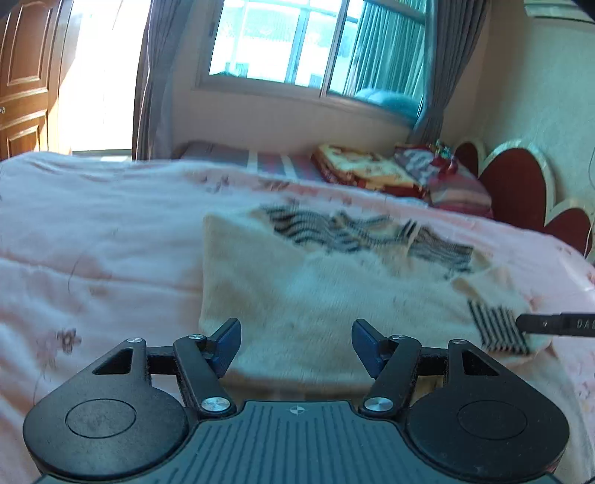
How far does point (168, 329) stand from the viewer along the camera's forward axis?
0.571ft

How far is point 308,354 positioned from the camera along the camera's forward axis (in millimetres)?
183

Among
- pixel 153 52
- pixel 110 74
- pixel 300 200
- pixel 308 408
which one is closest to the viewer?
pixel 308 408

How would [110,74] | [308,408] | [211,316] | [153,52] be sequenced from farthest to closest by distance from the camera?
[110,74]
[153,52]
[211,316]
[308,408]

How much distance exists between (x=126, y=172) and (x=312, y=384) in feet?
1.369

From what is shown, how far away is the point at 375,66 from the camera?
6.022 ft

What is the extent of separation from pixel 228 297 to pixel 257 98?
5.610 ft

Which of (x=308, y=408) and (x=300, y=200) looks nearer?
(x=308, y=408)

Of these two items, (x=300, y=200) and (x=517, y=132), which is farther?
(x=517, y=132)

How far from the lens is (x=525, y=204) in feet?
4.043

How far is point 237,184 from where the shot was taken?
409 millimetres

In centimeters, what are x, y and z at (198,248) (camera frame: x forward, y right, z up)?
(25.6, -9.7, 1.0)

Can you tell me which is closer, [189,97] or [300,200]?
[300,200]

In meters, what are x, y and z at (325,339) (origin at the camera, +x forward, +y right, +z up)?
(0.200, 0.020, -0.060)

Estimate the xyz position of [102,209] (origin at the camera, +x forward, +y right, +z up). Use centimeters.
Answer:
(27.7, -24.4, 6.0)

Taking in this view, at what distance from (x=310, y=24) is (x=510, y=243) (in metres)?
1.839

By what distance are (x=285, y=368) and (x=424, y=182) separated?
4.900ft

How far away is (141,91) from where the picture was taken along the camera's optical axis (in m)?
1.304

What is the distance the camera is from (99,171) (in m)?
0.360

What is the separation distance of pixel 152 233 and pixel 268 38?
187.7 cm

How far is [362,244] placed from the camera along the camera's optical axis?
33.1 cm

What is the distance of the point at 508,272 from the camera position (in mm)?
335

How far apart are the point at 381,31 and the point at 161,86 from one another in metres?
1.748
